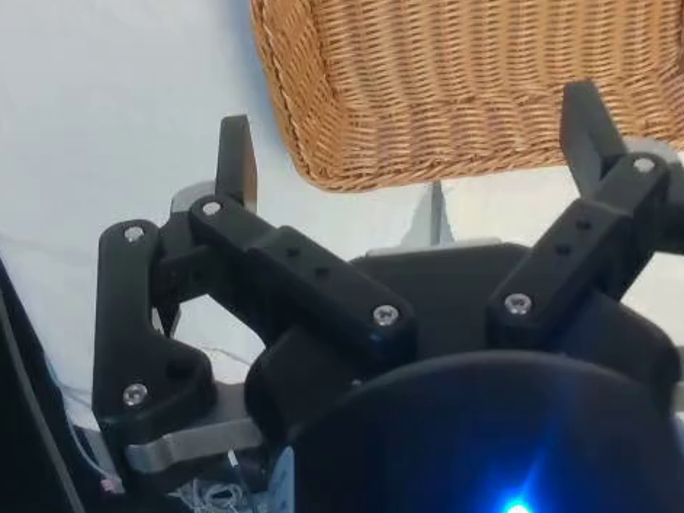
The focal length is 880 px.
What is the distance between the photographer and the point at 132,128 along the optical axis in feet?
2.180

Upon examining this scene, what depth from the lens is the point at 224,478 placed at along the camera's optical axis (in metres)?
1.034

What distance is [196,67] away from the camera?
2.054 feet

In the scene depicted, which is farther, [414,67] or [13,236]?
[13,236]

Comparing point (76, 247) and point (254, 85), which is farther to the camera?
point (76, 247)

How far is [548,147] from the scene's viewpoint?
24.29 inches

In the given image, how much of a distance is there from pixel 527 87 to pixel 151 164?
0.958ft

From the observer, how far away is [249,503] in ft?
3.509

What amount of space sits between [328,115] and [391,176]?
63 mm

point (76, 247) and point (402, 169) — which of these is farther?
point (76, 247)

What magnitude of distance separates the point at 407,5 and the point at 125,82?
211 mm

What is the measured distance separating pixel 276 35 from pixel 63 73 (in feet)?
0.598

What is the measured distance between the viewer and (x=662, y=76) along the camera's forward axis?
626mm

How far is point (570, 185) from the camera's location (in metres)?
0.714

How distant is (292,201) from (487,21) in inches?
8.59

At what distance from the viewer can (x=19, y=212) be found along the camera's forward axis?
72.9cm

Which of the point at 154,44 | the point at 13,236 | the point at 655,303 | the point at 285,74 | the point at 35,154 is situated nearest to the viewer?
the point at 285,74

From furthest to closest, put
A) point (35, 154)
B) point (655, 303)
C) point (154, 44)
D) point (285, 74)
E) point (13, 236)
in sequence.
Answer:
point (655, 303) > point (13, 236) > point (35, 154) > point (154, 44) > point (285, 74)

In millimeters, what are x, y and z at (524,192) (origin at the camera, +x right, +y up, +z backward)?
(147, 52, -719)

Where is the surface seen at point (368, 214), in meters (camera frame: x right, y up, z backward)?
(0.022, 0.035, -0.732)

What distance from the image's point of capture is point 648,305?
821 mm

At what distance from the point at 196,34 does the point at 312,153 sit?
0.377ft

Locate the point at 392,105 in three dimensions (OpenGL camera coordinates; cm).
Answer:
(3.7, 10.9, -63.6)
